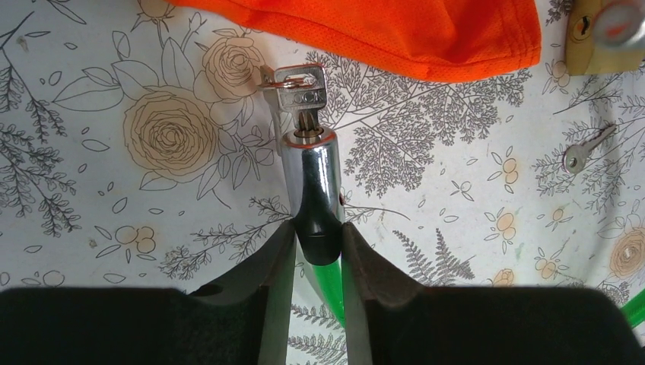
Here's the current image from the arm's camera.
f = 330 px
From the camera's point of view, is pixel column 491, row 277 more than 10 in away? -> nope
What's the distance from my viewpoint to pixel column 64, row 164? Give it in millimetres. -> 136 mm
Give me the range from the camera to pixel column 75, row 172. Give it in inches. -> 5.4 in
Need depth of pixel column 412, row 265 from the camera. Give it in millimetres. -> 196 mm
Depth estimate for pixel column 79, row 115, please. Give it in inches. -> 5.2 in
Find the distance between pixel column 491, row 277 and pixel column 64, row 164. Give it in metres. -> 0.245 m
